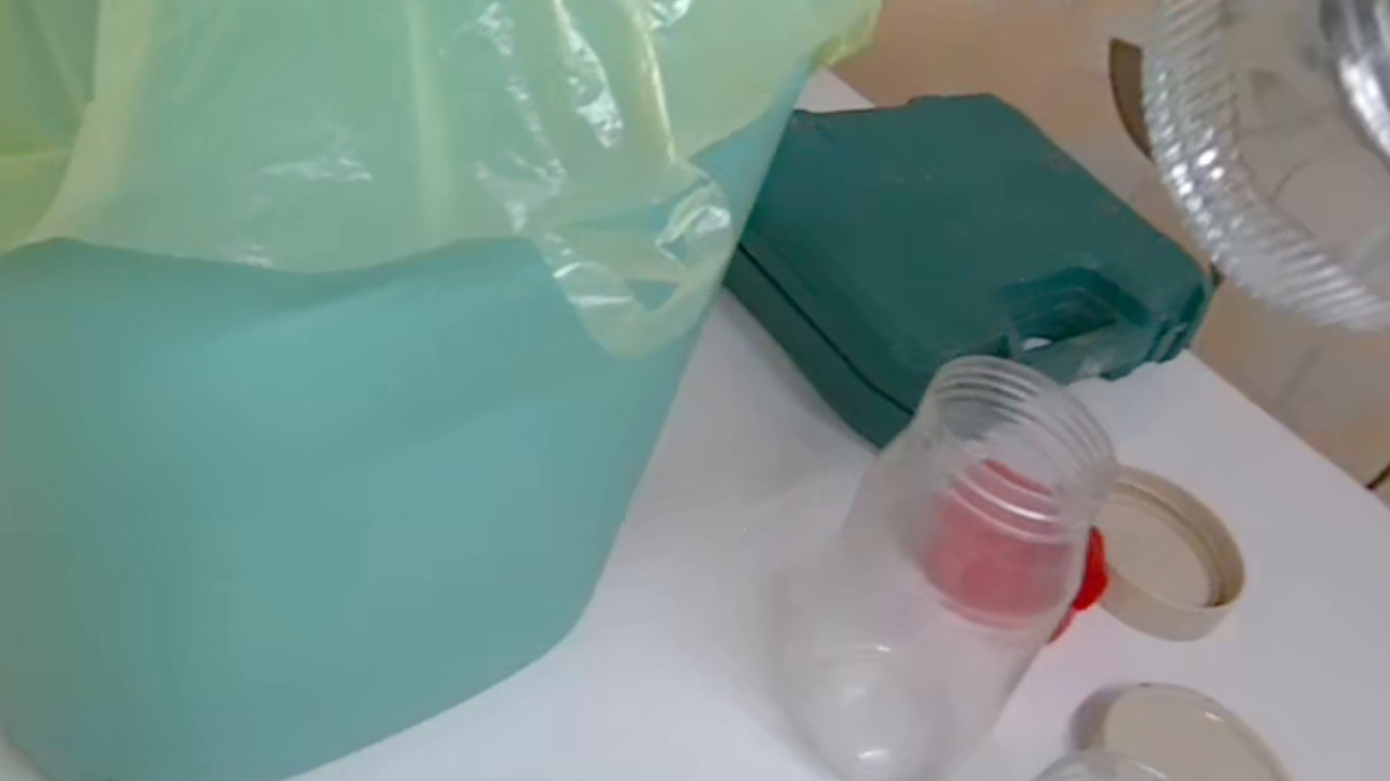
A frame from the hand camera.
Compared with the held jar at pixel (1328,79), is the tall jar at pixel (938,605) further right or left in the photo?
left
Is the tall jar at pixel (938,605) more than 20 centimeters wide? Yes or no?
no
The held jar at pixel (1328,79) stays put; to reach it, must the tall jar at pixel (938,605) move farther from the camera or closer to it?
closer
